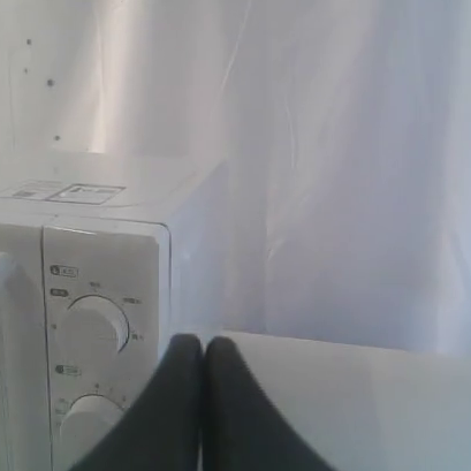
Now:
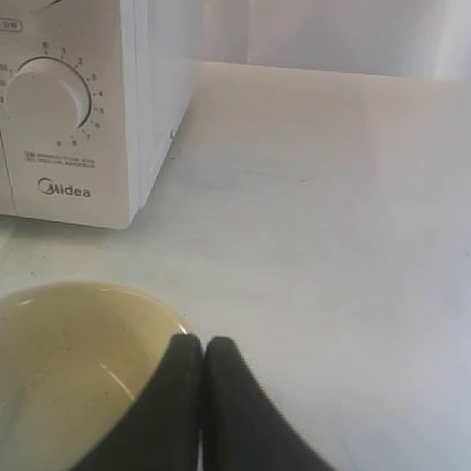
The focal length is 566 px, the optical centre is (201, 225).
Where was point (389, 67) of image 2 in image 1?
[393, 341]
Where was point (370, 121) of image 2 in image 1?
[378, 400]
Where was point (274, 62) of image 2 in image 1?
[289, 334]
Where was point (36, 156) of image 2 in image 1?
hidden
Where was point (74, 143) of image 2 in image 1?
hidden
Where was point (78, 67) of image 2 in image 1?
[122, 403]
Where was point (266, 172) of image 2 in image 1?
hidden
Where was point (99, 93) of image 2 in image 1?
hidden
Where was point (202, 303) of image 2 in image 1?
out of view
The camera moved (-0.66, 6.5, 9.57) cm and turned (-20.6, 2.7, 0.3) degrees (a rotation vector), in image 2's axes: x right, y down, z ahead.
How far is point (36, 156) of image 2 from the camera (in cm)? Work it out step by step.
Match in image 1: hidden, so can't triangulate
Depth ≈ 36.7 cm
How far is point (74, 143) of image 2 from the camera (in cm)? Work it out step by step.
Match in image 1: hidden, so can't triangulate
Depth ≈ 36.1 cm
